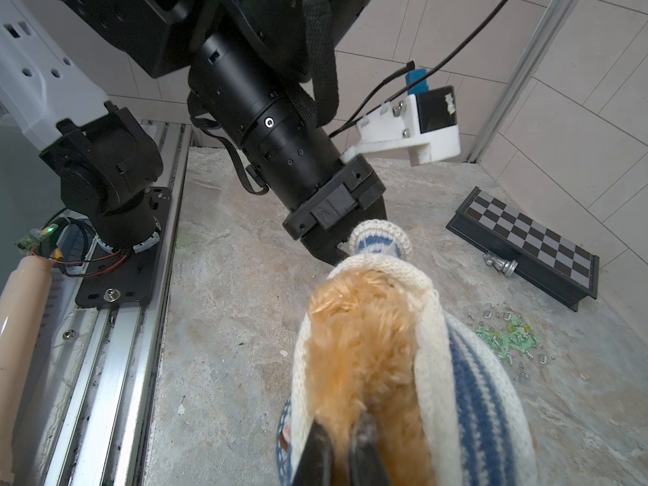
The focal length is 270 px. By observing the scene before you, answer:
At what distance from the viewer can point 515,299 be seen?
1.417 feet

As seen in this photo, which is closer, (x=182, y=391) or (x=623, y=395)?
(x=182, y=391)

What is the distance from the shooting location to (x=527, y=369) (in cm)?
34.7

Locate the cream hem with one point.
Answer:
[425, 358]

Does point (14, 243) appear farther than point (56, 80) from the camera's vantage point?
Yes

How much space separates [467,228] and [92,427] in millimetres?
571

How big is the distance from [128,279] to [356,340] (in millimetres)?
342

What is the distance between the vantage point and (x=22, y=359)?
24.7 cm

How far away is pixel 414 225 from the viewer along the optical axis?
0.51 metres

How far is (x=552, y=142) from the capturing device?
58.9 cm

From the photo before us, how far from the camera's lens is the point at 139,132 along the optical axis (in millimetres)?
285

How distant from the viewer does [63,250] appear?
13.38 inches

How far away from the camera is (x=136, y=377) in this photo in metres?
0.27

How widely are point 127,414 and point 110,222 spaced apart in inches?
7.51

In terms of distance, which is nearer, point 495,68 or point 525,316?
point 525,316

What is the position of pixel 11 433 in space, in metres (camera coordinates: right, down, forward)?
(-0.249, 0.142, 0.216)

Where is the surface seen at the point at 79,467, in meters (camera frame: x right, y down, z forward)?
(-0.203, 0.175, 0.221)

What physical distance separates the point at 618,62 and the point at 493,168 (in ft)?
0.90
